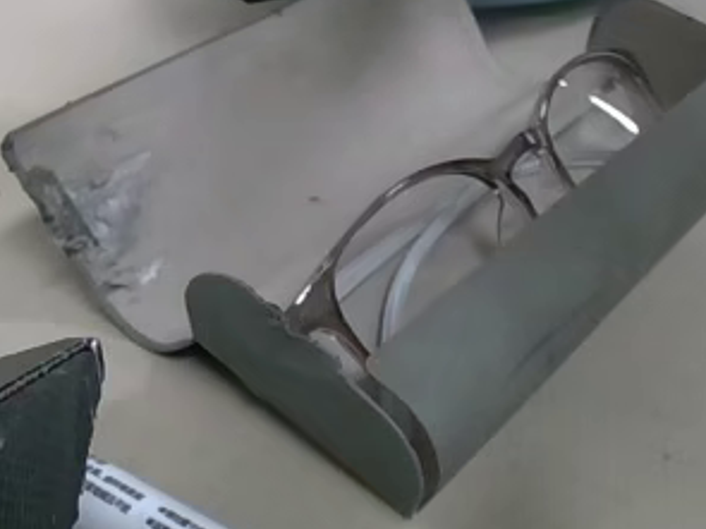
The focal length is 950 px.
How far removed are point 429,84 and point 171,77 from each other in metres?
0.070

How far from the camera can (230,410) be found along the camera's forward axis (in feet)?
0.556

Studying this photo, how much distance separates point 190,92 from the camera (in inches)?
8.39

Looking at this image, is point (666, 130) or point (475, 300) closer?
point (475, 300)

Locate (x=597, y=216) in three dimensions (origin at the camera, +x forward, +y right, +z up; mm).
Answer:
(182, 47, 9)

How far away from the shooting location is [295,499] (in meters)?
0.154

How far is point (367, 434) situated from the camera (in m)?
0.150

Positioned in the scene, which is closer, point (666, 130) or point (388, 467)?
point (388, 467)

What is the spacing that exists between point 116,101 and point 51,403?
0.422ft

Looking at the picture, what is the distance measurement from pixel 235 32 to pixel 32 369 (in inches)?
5.86

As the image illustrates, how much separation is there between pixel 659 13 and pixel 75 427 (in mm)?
196

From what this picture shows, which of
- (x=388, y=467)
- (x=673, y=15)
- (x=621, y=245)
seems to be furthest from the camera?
(x=673, y=15)

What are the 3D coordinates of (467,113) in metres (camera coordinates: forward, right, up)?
(0.245, 0.030, 0.039)

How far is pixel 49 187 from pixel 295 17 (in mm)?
75

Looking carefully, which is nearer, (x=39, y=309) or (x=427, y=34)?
(x=39, y=309)

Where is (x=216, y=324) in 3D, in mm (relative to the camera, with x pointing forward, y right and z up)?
(170, -25, -11)

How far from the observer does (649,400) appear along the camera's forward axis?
167mm

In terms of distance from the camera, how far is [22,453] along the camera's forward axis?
0.079 meters

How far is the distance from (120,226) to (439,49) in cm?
10.2

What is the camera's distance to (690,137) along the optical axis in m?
0.204

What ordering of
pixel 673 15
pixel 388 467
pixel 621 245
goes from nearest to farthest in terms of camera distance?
1. pixel 388 467
2. pixel 621 245
3. pixel 673 15

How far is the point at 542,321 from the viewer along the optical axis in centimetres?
16.7

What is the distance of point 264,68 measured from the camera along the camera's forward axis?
224mm
